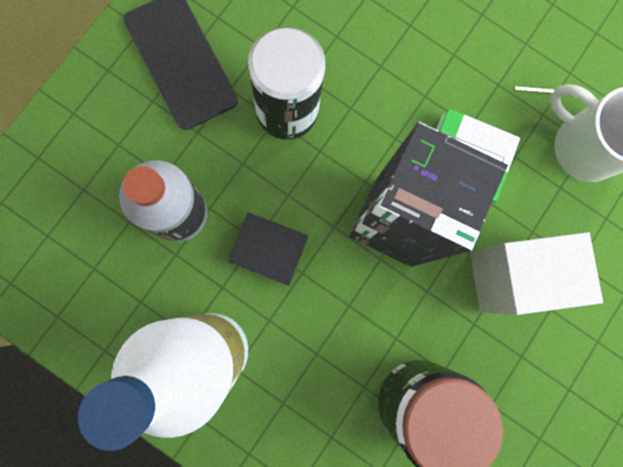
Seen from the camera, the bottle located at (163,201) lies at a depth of 43.3 cm.
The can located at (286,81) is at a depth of 44.5 cm.
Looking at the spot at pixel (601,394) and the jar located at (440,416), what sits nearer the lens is the jar located at (440,416).
